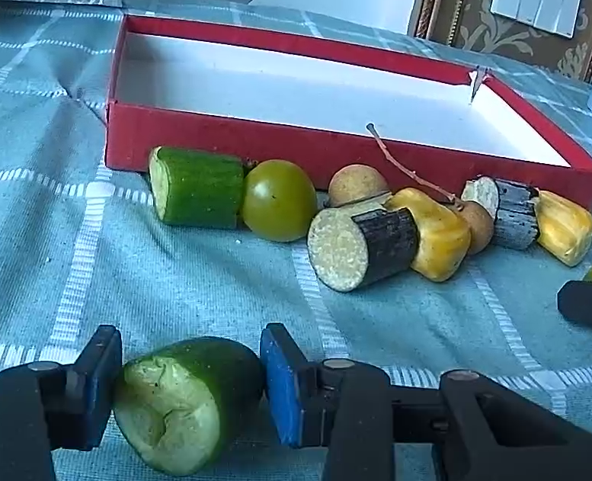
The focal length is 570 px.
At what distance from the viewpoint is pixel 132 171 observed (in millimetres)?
267

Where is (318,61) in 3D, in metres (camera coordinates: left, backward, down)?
(-0.021, -0.451, -0.145)

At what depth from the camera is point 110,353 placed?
12.5 centimetres

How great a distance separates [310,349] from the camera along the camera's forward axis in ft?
0.633

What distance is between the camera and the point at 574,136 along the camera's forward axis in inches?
21.09

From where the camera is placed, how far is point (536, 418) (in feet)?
0.279

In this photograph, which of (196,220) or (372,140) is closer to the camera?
(196,220)

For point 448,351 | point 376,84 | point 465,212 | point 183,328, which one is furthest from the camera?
point 376,84

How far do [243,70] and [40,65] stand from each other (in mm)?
155

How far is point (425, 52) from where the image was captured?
26.54 inches

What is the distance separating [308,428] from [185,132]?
0.608 ft

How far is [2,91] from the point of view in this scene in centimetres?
31.0

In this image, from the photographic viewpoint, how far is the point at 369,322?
0.219 meters

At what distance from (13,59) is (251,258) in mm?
257

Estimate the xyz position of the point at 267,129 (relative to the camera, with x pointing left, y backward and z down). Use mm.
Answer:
(13, -267, -53)

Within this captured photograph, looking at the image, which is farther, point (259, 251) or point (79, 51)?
point (79, 51)

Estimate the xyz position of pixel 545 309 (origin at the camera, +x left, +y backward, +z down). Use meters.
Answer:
(-0.123, -0.258, 0.034)

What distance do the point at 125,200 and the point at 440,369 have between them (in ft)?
0.499

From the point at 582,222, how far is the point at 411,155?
10.4 centimetres

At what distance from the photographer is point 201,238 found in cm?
23.8

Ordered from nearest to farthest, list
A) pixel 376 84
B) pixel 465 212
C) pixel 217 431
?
pixel 217 431, pixel 465 212, pixel 376 84

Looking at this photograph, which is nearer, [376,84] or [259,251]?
[259,251]

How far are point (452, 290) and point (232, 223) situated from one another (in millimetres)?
104
